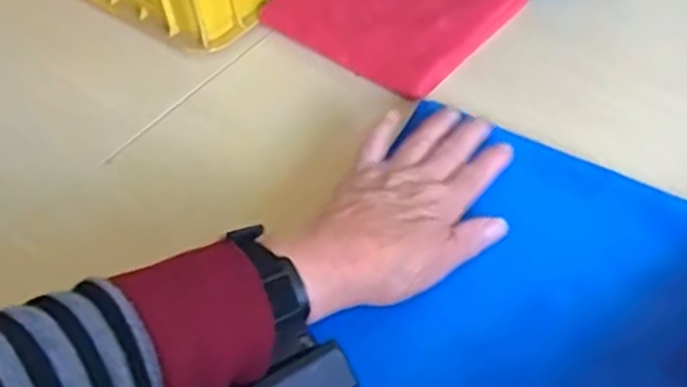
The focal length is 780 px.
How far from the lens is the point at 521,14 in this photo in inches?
25.89

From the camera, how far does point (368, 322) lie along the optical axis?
43.8cm

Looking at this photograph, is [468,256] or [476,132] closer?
[468,256]

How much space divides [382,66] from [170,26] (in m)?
0.179

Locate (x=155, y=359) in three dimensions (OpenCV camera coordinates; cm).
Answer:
(-8.1, 7.2, 34.7)

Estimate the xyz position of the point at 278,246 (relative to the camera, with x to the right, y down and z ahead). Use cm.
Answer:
(-3.4, 2.8, 41.6)

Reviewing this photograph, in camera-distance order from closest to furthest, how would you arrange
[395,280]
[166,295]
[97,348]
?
[97,348] → [166,295] → [395,280]

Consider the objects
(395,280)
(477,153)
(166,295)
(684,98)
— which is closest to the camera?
(166,295)

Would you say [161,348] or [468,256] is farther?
[468,256]

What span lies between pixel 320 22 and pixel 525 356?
0.327 m

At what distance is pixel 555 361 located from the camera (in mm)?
445

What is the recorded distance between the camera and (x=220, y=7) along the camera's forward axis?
2.085 feet

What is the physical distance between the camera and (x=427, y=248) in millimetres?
440

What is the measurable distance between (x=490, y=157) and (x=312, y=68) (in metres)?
0.180

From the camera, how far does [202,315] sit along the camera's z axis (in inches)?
14.55

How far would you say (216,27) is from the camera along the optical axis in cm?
64.5

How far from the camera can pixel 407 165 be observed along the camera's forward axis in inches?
19.16

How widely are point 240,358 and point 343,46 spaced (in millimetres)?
315

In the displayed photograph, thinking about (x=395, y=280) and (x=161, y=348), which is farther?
(x=395, y=280)

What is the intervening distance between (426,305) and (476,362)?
0.141 ft

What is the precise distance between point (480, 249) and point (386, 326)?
0.077 metres

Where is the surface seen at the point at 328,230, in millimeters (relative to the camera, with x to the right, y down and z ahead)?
(-8, 20, 434)

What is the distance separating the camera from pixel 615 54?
0.632 metres
